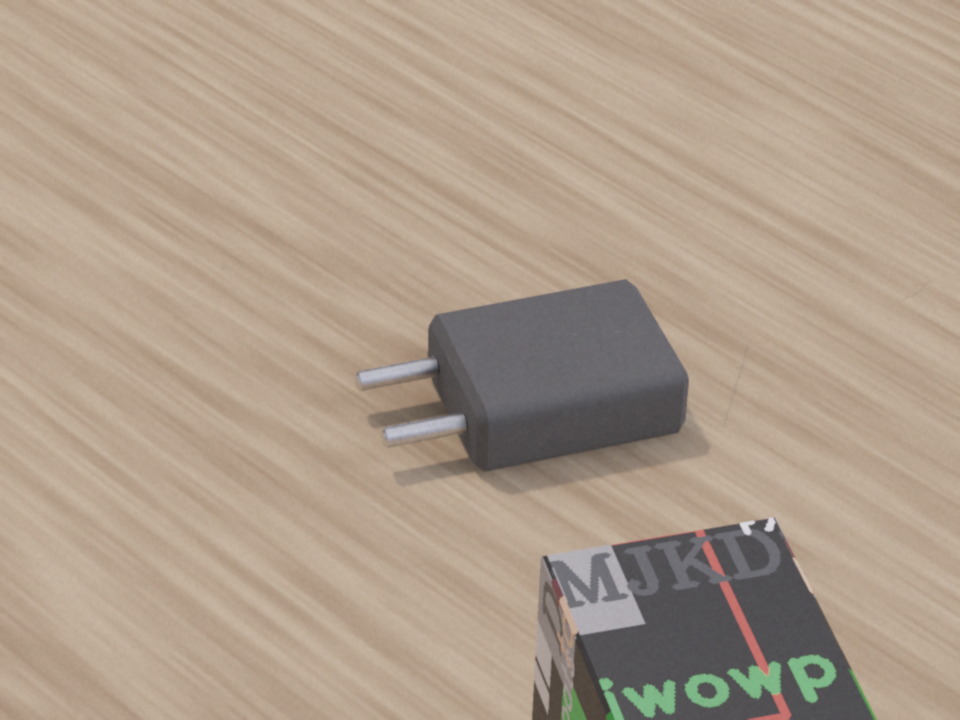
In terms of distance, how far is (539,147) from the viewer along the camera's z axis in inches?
28.74

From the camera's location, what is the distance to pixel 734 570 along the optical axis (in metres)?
0.49

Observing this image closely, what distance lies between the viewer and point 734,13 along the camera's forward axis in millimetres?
777

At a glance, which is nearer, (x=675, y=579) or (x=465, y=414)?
(x=675, y=579)

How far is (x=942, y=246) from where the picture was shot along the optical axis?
0.70 metres

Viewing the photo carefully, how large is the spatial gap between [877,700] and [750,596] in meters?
0.11

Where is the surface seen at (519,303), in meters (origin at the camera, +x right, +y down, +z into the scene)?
(0.008, -0.012, 0.656)

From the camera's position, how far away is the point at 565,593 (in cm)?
49.0

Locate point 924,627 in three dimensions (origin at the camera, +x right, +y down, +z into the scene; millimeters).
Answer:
(88, 53, 608)

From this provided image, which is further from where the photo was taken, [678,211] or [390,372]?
[678,211]

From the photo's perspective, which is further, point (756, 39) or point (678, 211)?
point (756, 39)

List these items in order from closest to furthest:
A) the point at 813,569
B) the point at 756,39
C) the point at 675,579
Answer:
the point at 675,579, the point at 813,569, the point at 756,39

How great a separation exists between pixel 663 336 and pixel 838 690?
184 mm

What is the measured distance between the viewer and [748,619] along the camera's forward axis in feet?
1.60

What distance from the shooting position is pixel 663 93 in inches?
29.48

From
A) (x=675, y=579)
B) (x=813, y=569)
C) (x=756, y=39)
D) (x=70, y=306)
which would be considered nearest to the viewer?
(x=675, y=579)

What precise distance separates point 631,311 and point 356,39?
5.65 inches

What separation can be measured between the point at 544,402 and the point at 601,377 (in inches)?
0.56

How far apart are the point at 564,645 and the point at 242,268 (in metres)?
0.22

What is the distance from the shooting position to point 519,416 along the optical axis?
24.83 inches

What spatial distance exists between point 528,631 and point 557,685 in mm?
104

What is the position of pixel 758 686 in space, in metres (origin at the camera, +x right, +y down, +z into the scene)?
(0.043, 0.051, 0.476)

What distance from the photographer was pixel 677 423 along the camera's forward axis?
0.65 m
